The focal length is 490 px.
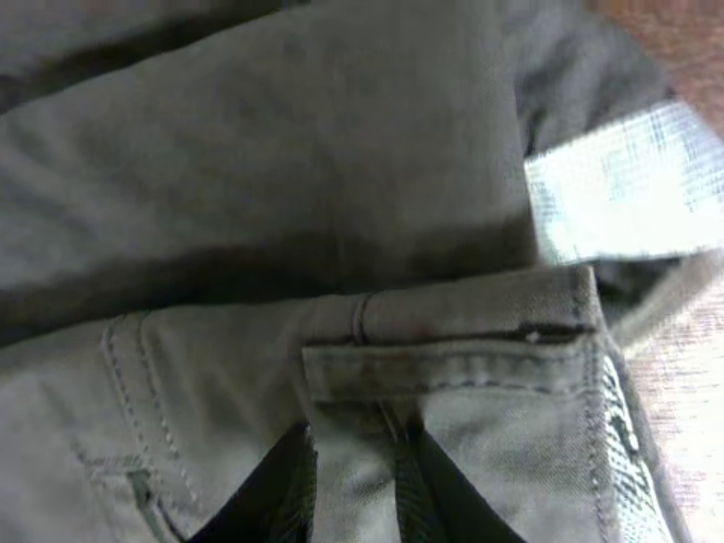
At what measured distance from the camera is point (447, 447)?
0.099m

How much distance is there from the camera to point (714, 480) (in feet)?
0.428

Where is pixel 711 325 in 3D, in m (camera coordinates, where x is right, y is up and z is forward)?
(0.081, -0.012, 0.114)

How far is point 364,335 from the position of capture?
9.8 cm

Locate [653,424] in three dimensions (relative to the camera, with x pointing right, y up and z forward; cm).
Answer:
(7.6, -4.0, 12.8)

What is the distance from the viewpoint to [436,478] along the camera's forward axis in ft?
0.230

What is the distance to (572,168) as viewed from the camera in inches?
3.69

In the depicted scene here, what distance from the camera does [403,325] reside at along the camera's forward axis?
0.314ft

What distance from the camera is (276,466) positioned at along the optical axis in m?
0.074

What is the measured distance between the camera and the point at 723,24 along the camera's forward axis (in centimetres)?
9.2

